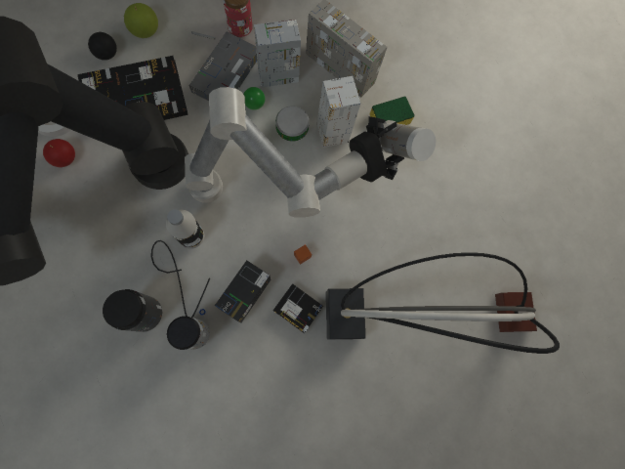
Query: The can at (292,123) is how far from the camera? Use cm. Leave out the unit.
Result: 108.8
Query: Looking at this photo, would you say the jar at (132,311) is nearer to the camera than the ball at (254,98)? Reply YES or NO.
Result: YES
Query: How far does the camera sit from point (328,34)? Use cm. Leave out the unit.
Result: 104.6
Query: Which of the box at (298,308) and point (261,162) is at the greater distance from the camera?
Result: box at (298,308)
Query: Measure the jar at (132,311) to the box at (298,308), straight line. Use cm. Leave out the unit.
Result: 34.9
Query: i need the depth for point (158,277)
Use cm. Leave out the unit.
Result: 100.7
